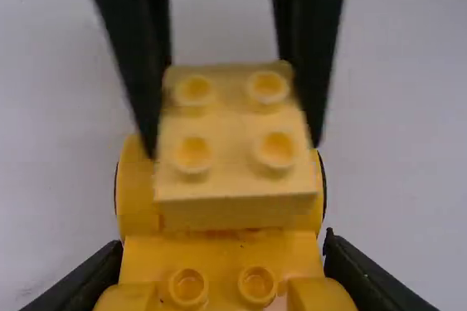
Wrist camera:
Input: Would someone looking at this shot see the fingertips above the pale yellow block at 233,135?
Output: No
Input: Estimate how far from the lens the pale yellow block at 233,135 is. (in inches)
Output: ~2.7 inches
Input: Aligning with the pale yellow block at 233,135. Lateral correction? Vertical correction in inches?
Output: Right by 0.1 inches, up by 1.7 inches
